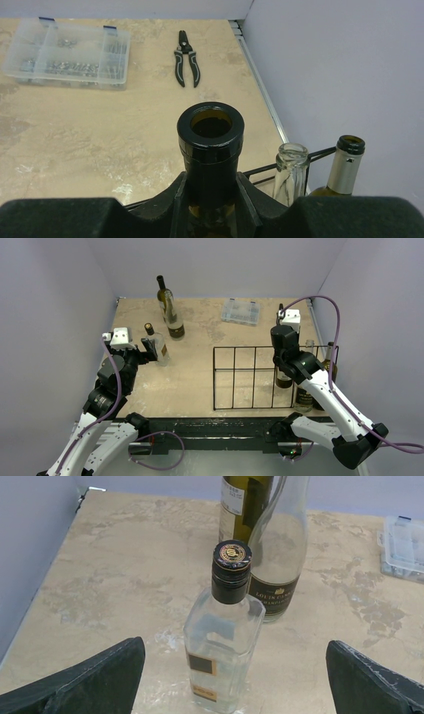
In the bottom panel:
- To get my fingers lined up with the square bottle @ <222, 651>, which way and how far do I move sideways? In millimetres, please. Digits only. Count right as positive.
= -18
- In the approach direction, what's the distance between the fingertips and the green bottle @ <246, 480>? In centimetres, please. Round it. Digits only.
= 33
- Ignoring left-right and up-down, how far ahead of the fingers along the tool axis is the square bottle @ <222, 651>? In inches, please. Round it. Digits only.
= 3
